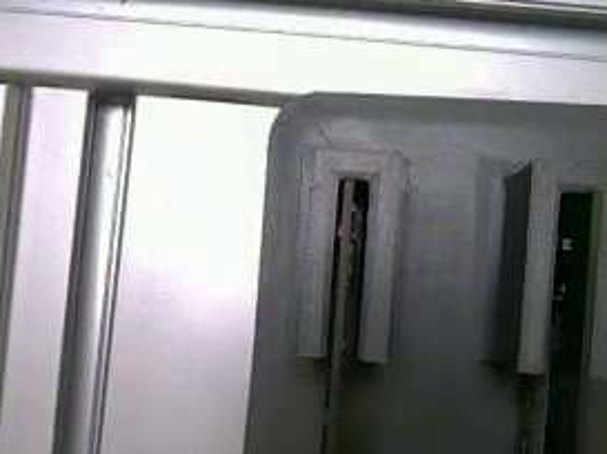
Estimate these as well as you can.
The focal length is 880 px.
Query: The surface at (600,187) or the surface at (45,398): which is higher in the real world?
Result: The surface at (600,187).
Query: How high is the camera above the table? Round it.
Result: 7 inches.
